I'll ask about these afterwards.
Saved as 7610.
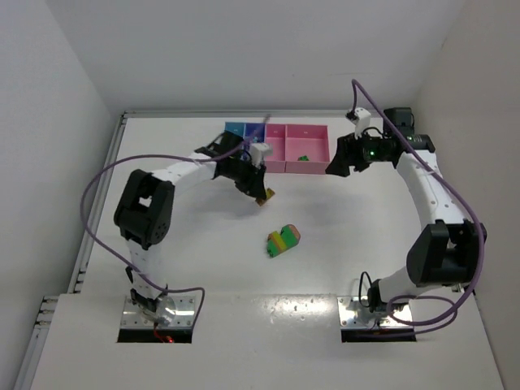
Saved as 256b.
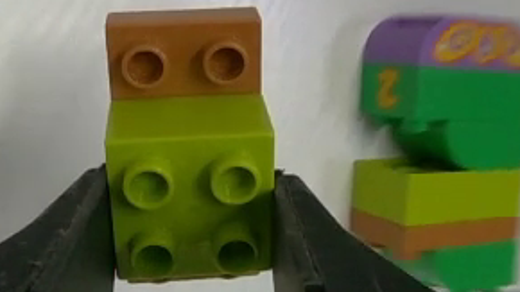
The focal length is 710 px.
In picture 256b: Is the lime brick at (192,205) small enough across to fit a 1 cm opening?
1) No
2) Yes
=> 1
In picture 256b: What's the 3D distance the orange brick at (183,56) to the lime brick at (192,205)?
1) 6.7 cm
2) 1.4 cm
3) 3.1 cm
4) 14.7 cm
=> 3
